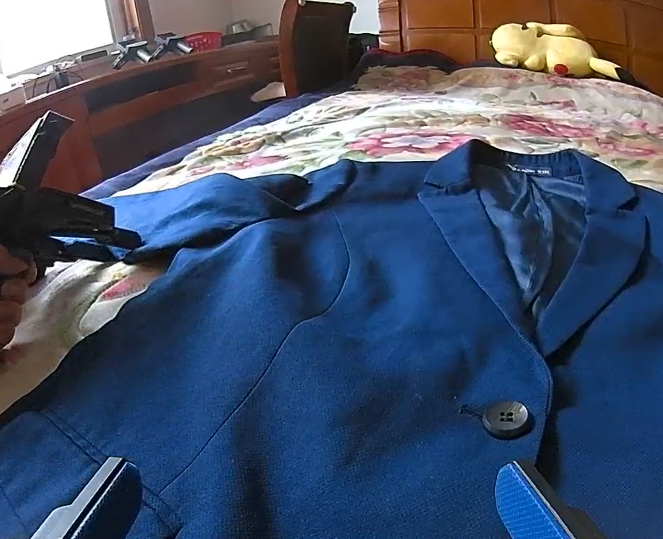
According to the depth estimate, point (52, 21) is 1.3 meters from the camera.
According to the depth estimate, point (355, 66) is 1.4 meters from the camera.
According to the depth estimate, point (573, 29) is 1.1 meters from the camera.
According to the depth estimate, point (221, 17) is 1.9 meters from the camera.
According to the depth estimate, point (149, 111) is 1.3 meters from the camera.
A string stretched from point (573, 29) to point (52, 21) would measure 1.9 meters.
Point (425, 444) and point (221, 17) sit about 2.3 meters from each other.
